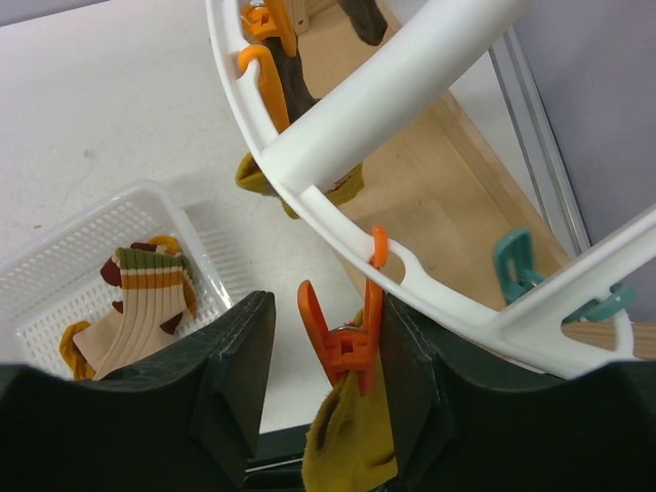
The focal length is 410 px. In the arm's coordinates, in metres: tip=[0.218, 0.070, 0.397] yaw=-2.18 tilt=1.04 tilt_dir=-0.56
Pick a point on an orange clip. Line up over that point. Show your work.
Orange clip: pixel (344, 349)
Where the gripper would land: (343, 310)
Offset right in the picture ~ 0.010 m
Offset up in the picture ~ -0.019 m
Picture right, in the arm's axes = (cos(yaw), sin(yaw)) = (cos(-2.18), sin(-2.18)) = (-0.572, -0.820)
Picture up, in the arm's axes = (-sin(yaw), cos(yaw)) = (0.820, -0.572)
Move = offset right * picture right + offset up * picture up = 0.010 * (-0.572, -0.820) + (-0.019) * (0.820, -0.572) = (-0.021, 0.003) m
Target = tip + move = (0.218, 0.070) + (-0.021, 0.003) = (0.197, 0.073) m
Length of the move = sqrt((-0.021)**2 + 0.003**2) = 0.021 m
Lined up to begin with (within 0.02 m)? 0.021 >= 0.02, so no
